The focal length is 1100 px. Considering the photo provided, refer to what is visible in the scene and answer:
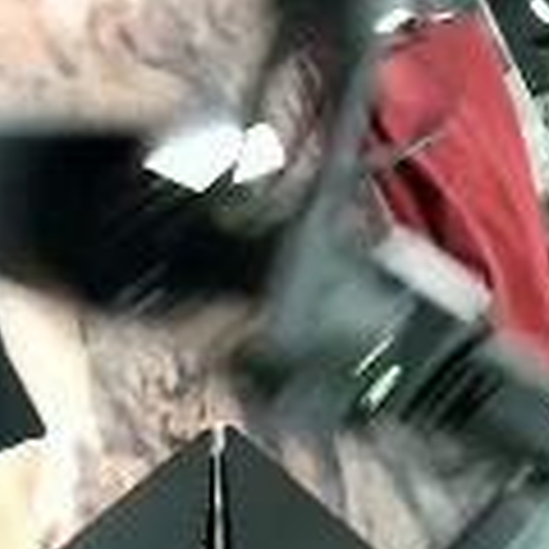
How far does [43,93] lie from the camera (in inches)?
25.12

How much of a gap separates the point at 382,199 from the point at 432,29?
0.608 feet

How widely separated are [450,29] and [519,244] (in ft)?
0.654

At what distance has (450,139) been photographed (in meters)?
0.940

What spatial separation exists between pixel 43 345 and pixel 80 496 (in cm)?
8.2

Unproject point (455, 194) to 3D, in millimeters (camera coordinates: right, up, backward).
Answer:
(146, 65, -902)

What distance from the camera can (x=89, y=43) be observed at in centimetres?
68.1

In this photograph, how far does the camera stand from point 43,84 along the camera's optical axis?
25.21 inches

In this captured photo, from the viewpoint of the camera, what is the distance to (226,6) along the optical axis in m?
0.808

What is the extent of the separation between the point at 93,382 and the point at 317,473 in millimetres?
204

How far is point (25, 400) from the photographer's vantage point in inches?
21.54

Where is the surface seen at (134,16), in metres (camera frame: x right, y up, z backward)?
(-0.092, 0.171, -0.724)

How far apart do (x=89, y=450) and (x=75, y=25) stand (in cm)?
26.8

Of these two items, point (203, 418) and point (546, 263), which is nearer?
point (203, 418)

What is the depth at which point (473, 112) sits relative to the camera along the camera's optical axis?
97.3 centimetres

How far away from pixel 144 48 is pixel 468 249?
337mm

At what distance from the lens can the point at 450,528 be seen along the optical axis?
0.836 meters

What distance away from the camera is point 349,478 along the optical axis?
75.6cm

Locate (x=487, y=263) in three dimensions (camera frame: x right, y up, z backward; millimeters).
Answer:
(176, 9, -921)
